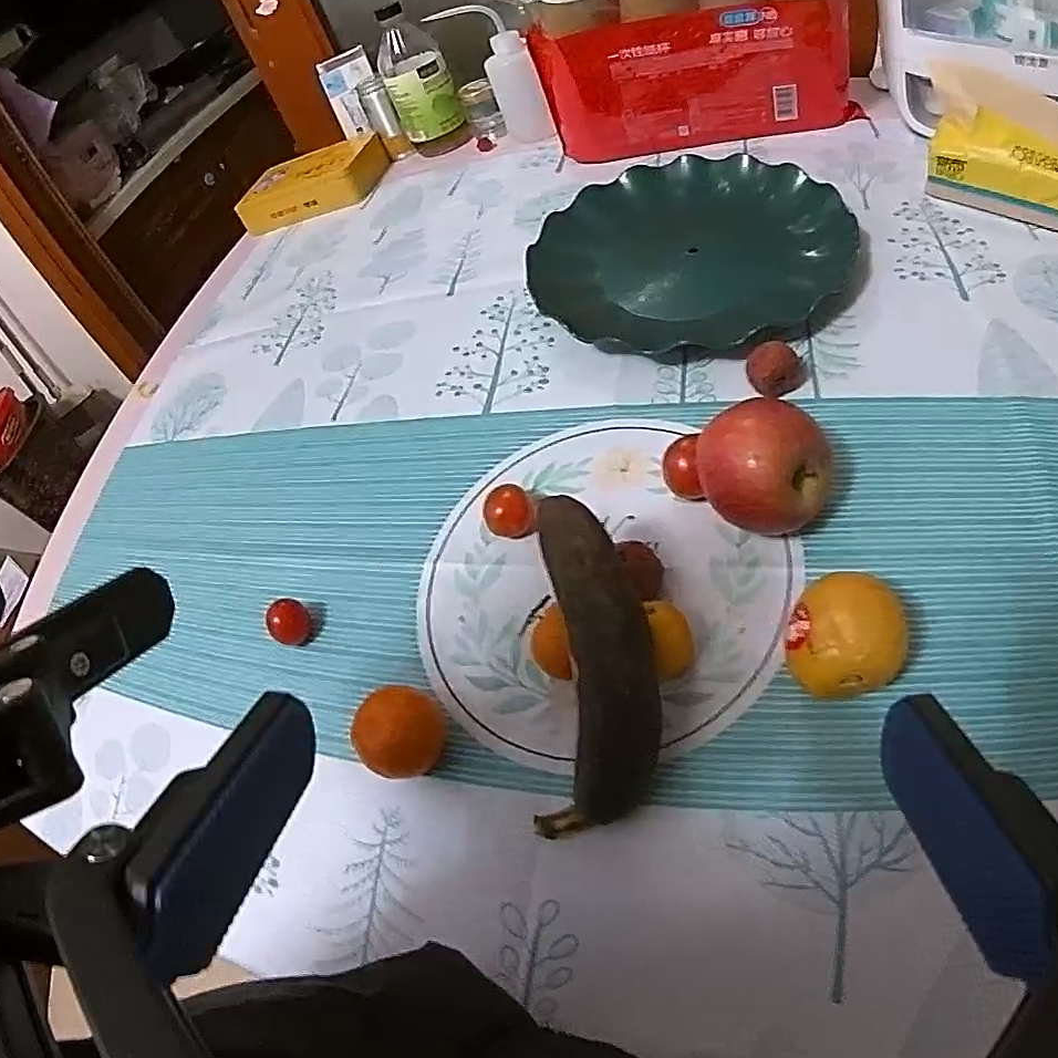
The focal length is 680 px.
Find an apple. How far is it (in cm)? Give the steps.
Position in the image: (763, 465)
Edges: (765, 396), (765, 533)
Span in pixels = 533 - 396 = 137 px
Actual span ≈ 6.3 cm
Depth = focal length · actual span / span in pixels = 680 · 6.3 / 137 = 31.3 cm
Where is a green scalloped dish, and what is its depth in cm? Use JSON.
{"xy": [694, 268], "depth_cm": 45.7}
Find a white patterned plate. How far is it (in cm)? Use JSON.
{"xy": [475, 624], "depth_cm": 34.5}
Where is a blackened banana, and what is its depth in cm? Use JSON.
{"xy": [610, 666], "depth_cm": 25.9}
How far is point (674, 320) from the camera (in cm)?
43.4
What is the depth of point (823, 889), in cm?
23.3
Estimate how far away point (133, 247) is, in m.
1.205
